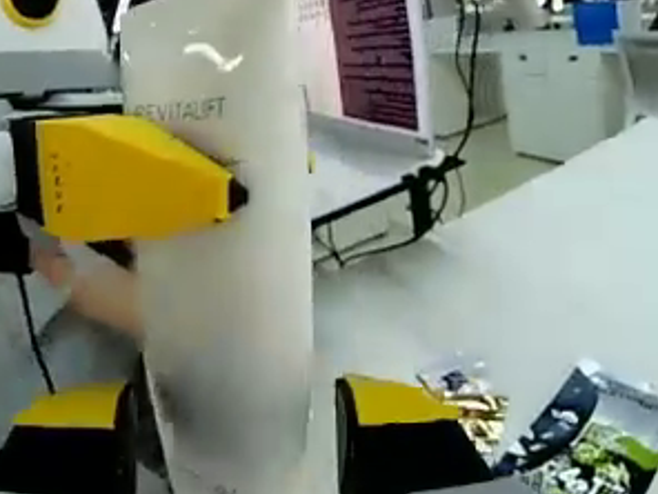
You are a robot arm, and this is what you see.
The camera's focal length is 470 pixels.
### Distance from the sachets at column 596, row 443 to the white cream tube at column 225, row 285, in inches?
Approximately 13.1 in.

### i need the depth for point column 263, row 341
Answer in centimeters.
Somewhere near 9.6 cm.

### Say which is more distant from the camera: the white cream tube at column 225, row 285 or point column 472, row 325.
Point column 472, row 325, it's more distant.

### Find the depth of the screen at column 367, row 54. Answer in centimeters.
58.5 cm or so.

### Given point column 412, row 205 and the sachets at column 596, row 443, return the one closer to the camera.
That would be the sachets at column 596, row 443.

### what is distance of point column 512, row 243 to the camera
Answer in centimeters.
59.8 cm from the camera.

